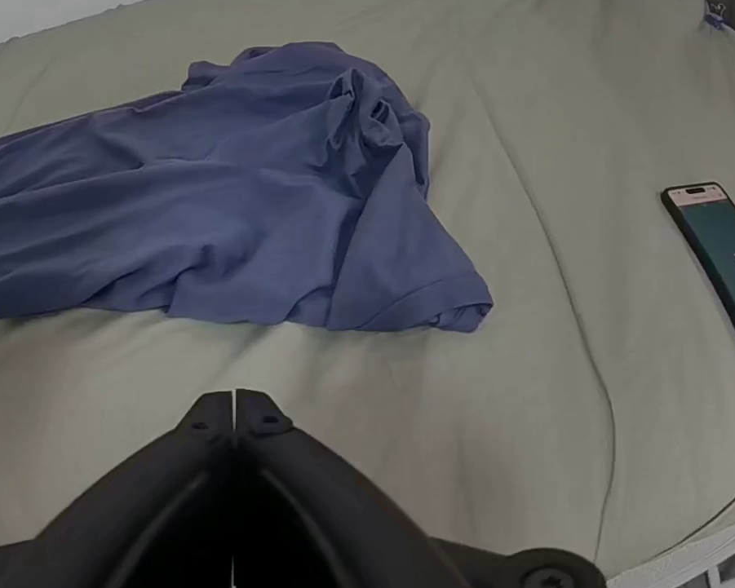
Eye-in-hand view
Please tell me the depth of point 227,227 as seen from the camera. The camera is 12.5 inches from point 227,227.
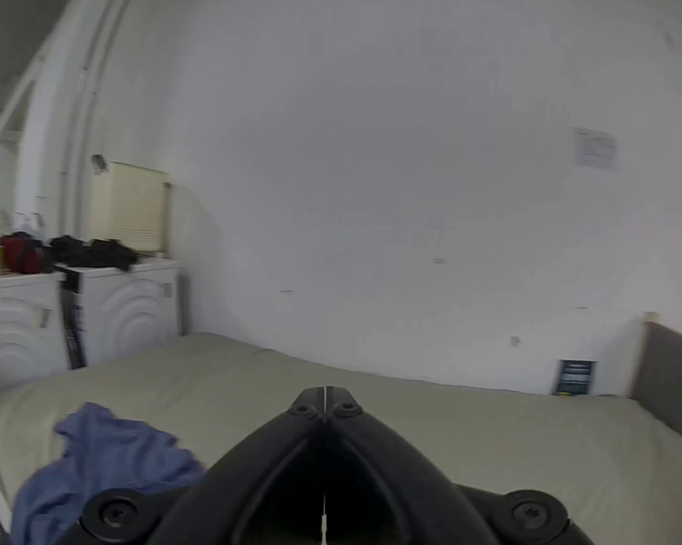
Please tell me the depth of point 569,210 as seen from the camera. The camera is 37.6 inches from point 569,210.
